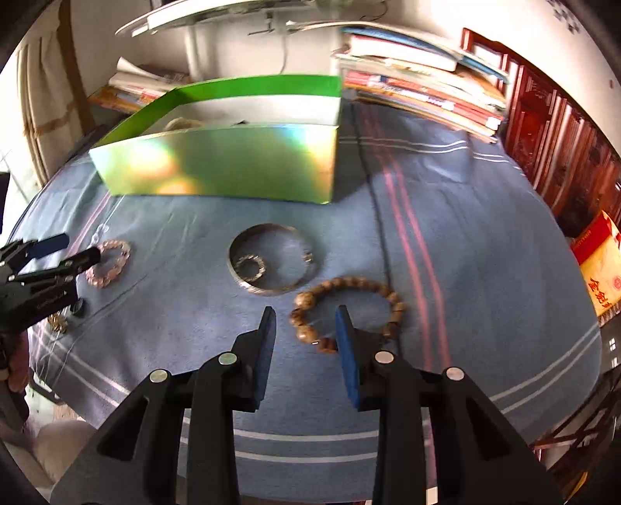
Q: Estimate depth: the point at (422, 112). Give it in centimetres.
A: About 33.4 cm from the camera.
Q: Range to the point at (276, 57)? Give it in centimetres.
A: About 45.7 cm from the camera.
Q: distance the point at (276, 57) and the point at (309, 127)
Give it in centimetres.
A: roughly 52.0 cm
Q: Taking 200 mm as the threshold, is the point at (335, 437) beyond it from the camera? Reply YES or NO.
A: NO
